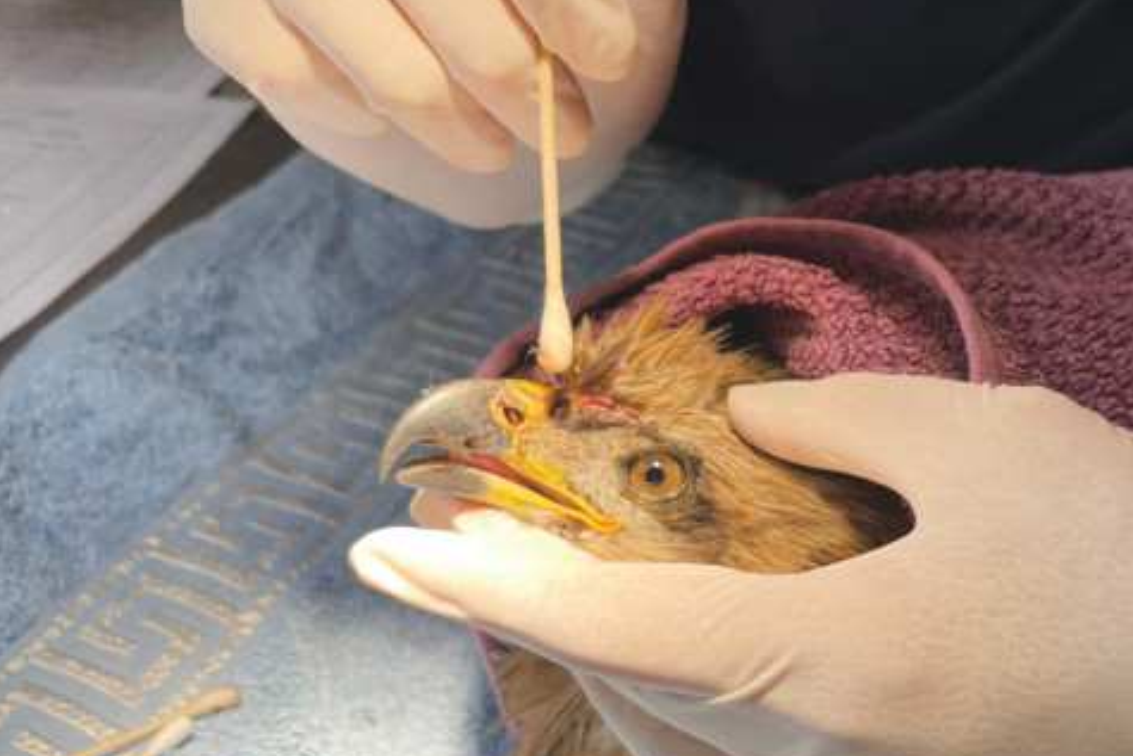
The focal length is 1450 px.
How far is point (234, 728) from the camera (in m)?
0.41
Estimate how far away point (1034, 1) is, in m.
0.44
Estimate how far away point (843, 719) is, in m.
0.28
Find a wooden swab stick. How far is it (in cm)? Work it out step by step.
Location: (552, 232)
Opposite edges: (545, 51), (556, 370)
Span in the image = sqrt((556 - 545)^2 + (370 - 51)^2) = 319 px
Actual span: about 7.5 cm
Distance from the camera = focal length * actual span / span in the image = 1450 * 7.5 / 319 = 34.1 cm
